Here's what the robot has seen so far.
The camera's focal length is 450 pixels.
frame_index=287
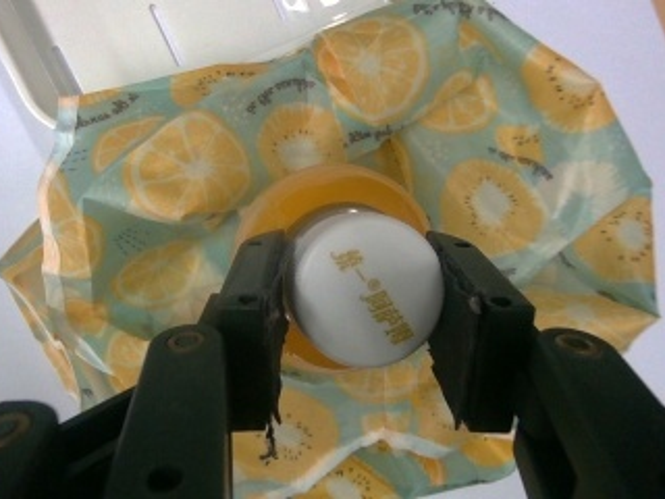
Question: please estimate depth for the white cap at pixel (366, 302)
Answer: 9.3 cm

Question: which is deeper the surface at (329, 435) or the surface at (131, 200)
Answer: The surface at (329, 435)

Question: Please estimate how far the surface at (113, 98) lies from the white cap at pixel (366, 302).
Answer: 15.2 cm

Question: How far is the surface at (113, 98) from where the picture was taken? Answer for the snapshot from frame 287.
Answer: 18.2 cm

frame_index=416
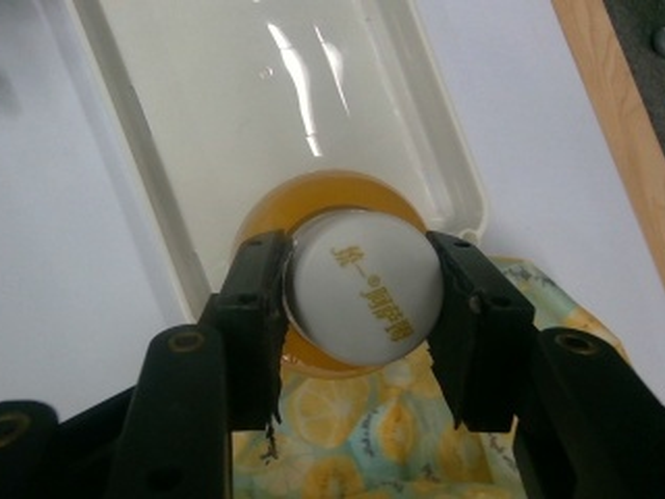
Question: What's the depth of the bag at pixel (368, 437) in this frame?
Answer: 31.2 cm

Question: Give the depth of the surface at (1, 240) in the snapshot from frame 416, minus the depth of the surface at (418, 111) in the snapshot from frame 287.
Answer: 5.2 cm

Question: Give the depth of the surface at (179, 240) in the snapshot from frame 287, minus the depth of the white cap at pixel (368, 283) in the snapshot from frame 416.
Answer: 12.8 cm

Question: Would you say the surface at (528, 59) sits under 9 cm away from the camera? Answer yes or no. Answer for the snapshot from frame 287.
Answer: No

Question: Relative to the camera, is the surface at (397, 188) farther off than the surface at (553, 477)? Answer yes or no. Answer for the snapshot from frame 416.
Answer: Yes

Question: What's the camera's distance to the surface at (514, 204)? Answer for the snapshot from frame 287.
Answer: 20.7 cm

